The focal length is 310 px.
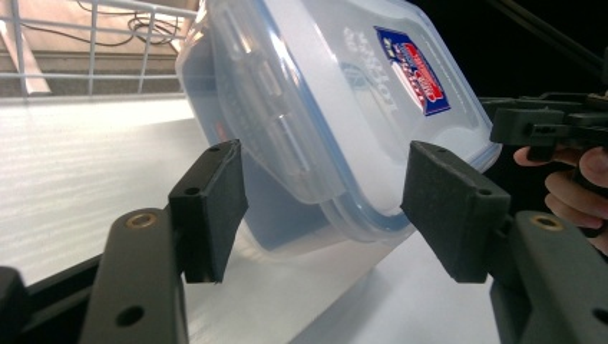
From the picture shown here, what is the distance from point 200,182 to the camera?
81 millimetres

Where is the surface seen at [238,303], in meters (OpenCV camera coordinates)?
(-0.064, 0.132, 0.310)

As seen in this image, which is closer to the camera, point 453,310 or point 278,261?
point 278,261

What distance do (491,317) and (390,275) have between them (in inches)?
7.59

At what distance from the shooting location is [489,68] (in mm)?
1057

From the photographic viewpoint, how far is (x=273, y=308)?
0.323 meters

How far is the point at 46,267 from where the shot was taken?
0.265 metres

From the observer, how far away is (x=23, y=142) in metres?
0.338

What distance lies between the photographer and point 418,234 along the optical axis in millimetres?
557

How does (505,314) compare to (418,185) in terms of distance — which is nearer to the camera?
(505,314)

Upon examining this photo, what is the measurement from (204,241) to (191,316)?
246 mm

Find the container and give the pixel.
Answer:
[323, 108]

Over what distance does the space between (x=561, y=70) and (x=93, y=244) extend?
4.068 feet

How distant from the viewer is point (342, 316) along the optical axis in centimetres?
37.6

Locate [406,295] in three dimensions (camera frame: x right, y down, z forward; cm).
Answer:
(15.0, 17.9, 44.5)

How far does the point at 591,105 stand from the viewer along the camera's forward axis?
9.11 inches

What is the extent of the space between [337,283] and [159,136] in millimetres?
310
